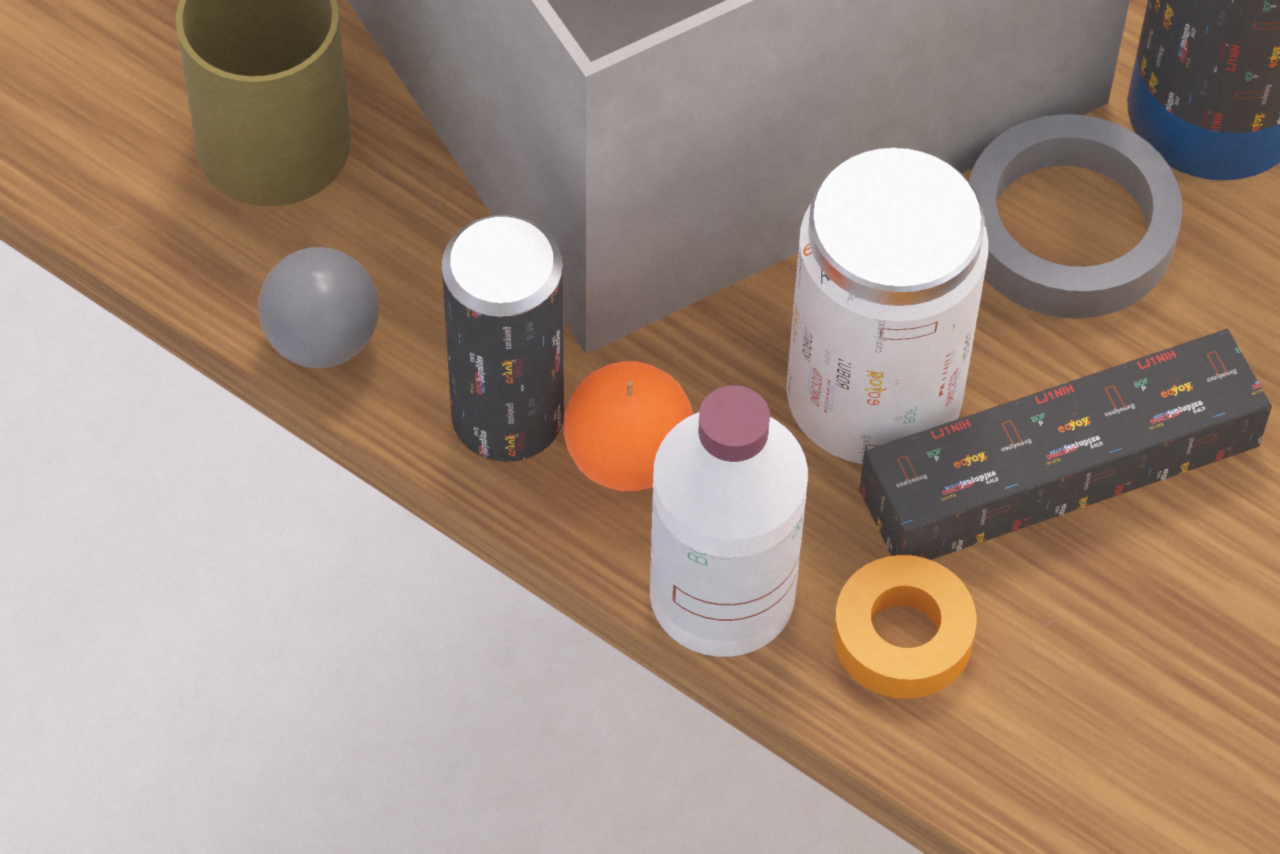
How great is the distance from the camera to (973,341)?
170.7cm

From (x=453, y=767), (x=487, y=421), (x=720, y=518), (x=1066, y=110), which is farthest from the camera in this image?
(x=453, y=767)

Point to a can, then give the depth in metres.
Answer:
[504, 337], 1.572 metres

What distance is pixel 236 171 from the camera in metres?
1.722

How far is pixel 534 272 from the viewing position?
61.56 inches

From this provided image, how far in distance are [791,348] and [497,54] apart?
7.54 inches

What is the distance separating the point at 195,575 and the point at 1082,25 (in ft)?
3.734

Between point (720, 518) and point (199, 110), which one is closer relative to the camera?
point (720, 518)

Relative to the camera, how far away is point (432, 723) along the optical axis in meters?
2.598

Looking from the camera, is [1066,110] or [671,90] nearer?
[671,90]

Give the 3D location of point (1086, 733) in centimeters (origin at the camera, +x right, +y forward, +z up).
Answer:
(20.0, 160.0, -13.7)

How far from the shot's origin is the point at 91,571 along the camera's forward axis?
2.659 meters

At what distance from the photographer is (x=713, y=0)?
1.808 metres

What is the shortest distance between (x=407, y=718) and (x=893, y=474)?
1034 mm

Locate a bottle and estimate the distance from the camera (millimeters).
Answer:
(727,525), 1522 millimeters

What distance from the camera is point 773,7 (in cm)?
154.8

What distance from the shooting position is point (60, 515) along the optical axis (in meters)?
2.684

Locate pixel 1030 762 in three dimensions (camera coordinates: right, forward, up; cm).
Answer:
(17.4, 159.2, -15.0)

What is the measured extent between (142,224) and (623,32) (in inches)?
10.29
